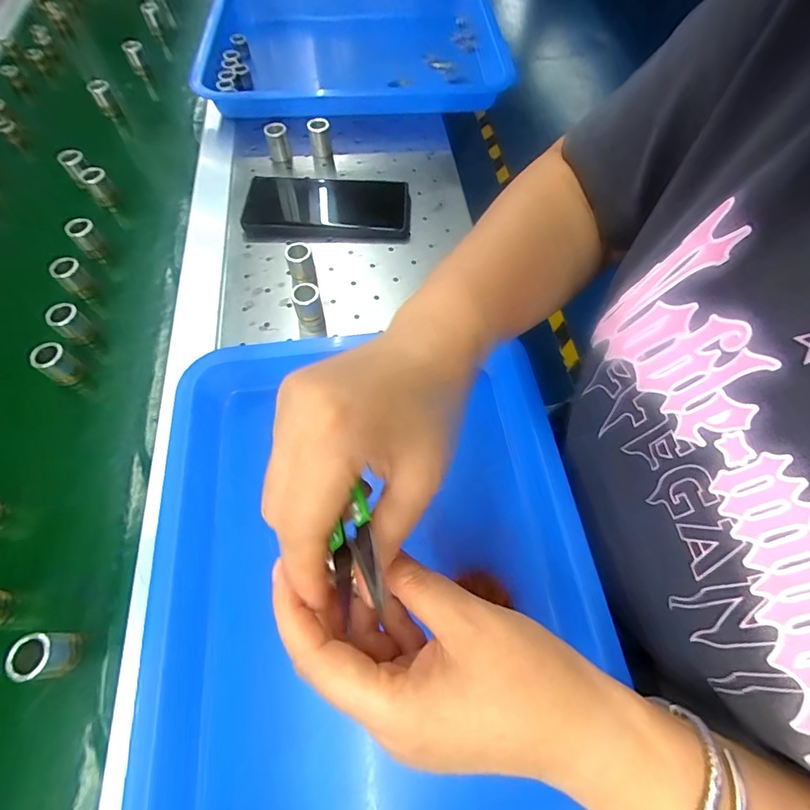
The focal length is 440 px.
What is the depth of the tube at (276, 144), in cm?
48.2
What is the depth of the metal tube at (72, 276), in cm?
40.9
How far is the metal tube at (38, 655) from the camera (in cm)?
25.7
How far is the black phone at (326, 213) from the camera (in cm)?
44.7
